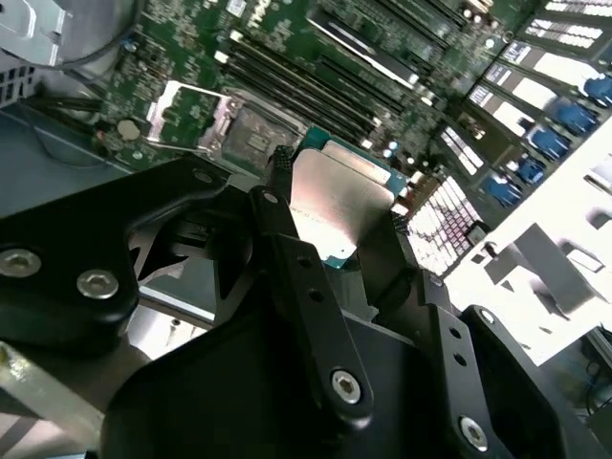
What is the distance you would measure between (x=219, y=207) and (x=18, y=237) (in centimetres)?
4.9

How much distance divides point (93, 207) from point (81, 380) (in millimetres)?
35

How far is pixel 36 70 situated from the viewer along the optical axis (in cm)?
34.6

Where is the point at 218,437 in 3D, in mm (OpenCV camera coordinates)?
(-12, 30, 54)

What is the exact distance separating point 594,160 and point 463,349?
0.646 ft

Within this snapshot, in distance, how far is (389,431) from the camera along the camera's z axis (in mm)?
65

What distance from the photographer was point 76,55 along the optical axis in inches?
13.24

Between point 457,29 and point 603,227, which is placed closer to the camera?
point 457,29

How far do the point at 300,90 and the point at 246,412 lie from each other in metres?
0.32

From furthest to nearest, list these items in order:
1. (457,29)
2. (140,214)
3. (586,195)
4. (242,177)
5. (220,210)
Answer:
1. (586,195)
2. (457,29)
3. (242,177)
4. (220,210)
5. (140,214)

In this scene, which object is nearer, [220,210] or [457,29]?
[220,210]

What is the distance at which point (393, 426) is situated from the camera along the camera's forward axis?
6.6cm

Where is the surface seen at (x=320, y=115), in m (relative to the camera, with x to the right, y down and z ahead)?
(0.016, -0.105, 0.355)

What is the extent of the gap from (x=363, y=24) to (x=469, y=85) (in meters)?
0.11

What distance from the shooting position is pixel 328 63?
0.33 meters

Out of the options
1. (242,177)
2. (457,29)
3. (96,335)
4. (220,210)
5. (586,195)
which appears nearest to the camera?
(96,335)

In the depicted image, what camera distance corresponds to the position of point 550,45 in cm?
27.4

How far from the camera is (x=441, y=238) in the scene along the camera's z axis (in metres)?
0.31

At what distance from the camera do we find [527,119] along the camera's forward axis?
0.26m

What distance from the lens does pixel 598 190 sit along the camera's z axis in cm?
40.9

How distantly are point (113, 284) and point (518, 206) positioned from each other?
240mm

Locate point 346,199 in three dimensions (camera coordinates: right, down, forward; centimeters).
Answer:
(1.7, -1.1, 15.0)

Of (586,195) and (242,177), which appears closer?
(242,177)
